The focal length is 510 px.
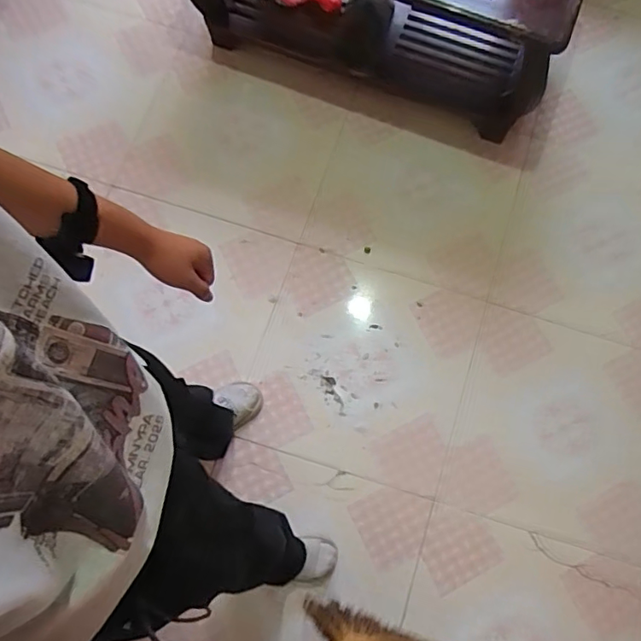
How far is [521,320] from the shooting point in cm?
151.1

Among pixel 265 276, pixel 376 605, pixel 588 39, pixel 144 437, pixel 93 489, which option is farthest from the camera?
pixel 588 39

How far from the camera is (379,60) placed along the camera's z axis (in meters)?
1.593

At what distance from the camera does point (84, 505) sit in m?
0.414

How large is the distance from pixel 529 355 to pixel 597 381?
0.226 meters

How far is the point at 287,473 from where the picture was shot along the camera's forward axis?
1.388 m

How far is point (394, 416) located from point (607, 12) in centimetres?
155.3

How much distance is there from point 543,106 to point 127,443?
166.2 centimetres

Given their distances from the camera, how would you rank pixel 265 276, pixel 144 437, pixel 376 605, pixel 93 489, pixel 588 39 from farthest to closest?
pixel 588 39 → pixel 265 276 → pixel 376 605 → pixel 144 437 → pixel 93 489

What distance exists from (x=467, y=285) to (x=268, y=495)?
82.5 cm

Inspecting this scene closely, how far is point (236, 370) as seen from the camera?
4.855ft

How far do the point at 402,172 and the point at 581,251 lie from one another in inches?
24.35

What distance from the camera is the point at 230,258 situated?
1566 millimetres

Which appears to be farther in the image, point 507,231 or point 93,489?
point 507,231

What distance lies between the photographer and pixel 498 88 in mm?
1561

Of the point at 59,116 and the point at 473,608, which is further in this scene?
the point at 59,116

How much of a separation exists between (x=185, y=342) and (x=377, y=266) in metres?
0.595

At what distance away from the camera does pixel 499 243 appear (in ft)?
5.157

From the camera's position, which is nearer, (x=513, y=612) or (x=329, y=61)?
(x=513, y=612)

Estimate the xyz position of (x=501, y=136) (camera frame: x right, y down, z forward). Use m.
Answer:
(0.570, -0.576, 1.589)

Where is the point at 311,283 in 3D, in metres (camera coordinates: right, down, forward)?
(-0.021, -0.107, 1.535)

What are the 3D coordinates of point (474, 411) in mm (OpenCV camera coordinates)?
(449, 265, 1449)

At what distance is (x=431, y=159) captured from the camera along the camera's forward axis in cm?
163.4
